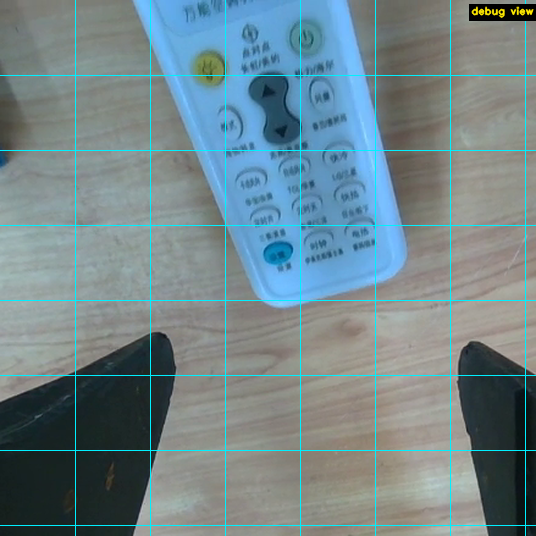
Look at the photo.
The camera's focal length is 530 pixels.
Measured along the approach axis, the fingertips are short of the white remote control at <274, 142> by three centimetres.
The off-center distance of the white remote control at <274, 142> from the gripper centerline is one centimetre left.
